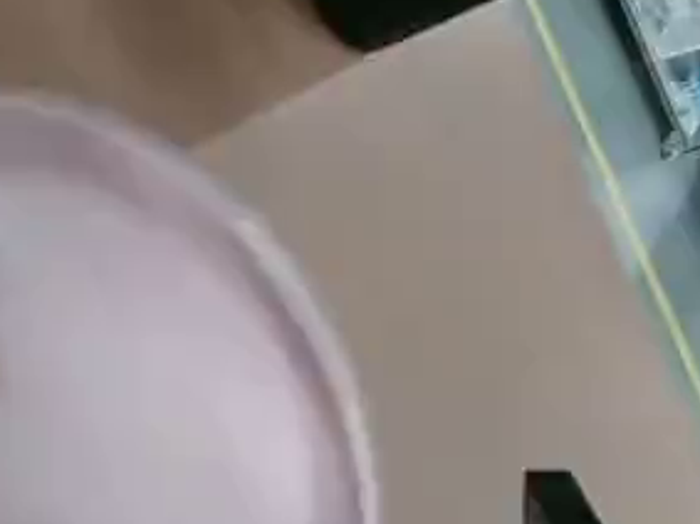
(1) Let me know the depth of the spot at (533, 147).
[a] 54.1 cm
[b] 79.9 cm
Solution: b
(2) What is the true 3D distance from the spot at (379, 124) to the spot at (530, 85)?
[a] 16.3 cm
[b] 26.8 cm
Solution: b
(3) Which is the far one, the spot at (335, 448) or the spot at (483, 67)?
[a] the spot at (483, 67)
[b] the spot at (335, 448)
Solution: a
(4) how far away is the spot at (379, 124) from the camera in this shot
[a] 61.4 cm
[b] 17.0 cm
[c] 32.3 cm
[d] 8.9 cm
Solution: a
(5) Estimate depth: the spot at (525, 416).
[a] 217.1 cm
[b] 120.5 cm
[c] 66.9 cm
[d] 391.0 cm
Solution: c
